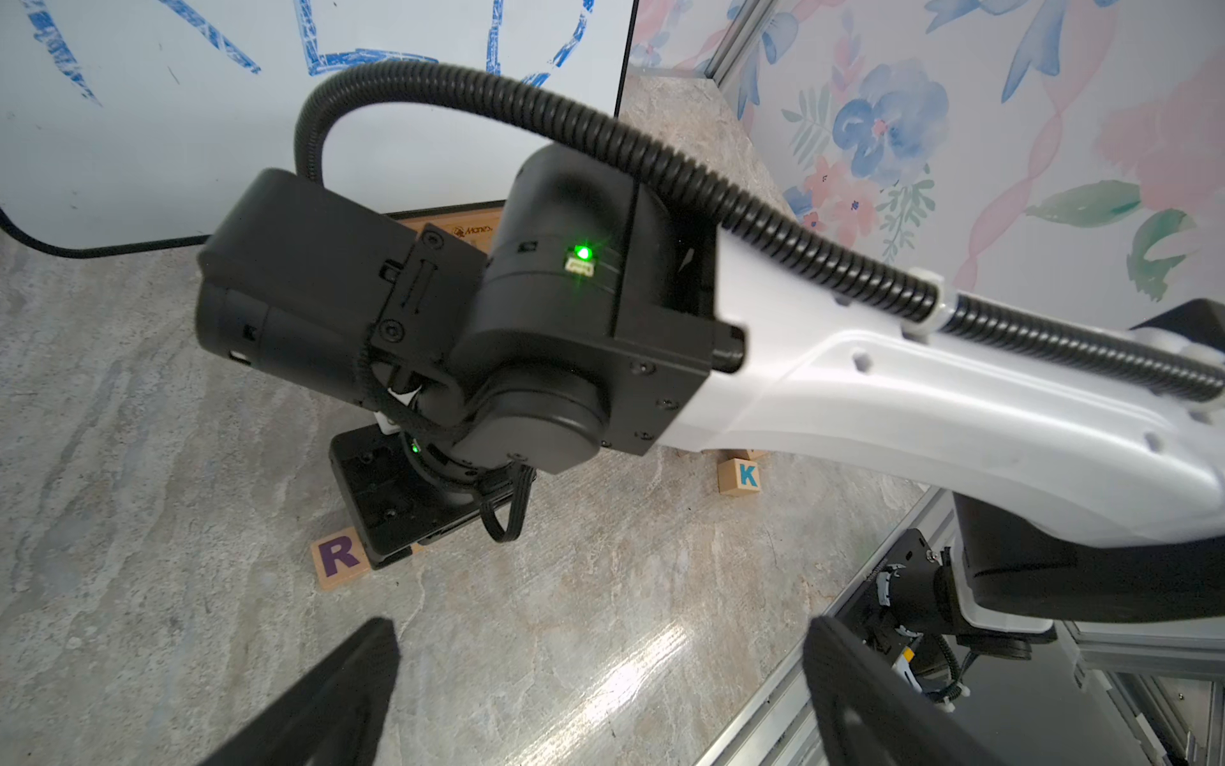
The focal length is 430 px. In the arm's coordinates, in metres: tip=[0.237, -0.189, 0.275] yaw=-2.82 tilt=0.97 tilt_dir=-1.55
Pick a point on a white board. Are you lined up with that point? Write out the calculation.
White board: at (155, 94)
Where the gripper would land if lowered vertically: (459, 614)
Offset right in the picture: about -0.208 m
Offset up in the picture: about 0.242 m
Picture right, in the arm's axes = (cos(yaw), sin(yaw)) = (cos(-2.82), sin(-2.82)) = (-0.949, -0.316)
Picture up, in the arm's axes = (-sin(yaw), cos(yaw)) = (0.316, -0.949)
Move = offset right * picture right + offset up * picture up = -0.208 * (-0.949, -0.316) + 0.242 * (0.316, -0.949) = (0.274, -0.164) m
Target = tip + move = (0.237, -0.189) + (0.274, -0.164) = (0.511, -0.353) m
Distance to move = sqrt(0.274^2 + (-0.164)^2) = 0.319 m
Lined up (within 0.02 m)? 0.319 >= 0.02, so no
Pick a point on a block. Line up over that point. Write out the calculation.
Block: at (338, 554)
Where the gripper would land if lowered vertically: (459, 614)
Offset right in the picture: about -0.083 m
Offset up in the picture: about 0.033 m
Picture right, in the arm's axes = (cos(yaw), sin(yaw)) = (cos(-2.82), sin(-2.82)) = (-0.949, -0.316)
Picture up, in the arm's axes = (-sin(yaw), cos(yaw)) = (0.316, -0.949)
Move = offset right * picture right + offset up * picture up = -0.083 * (-0.949, -0.316) + 0.033 * (0.316, -0.949) = (0.089, -0.005) m
Target = tip + move = (0.237, -0.189) + (0.089, -0.005) = (0.326, -0.194) m
Distance to move = sqrt(0.089^2 + (-0.005)^2) = 0.089 m
Already lined up (within 0.02 m)? 0.089 >= 0.02, so no
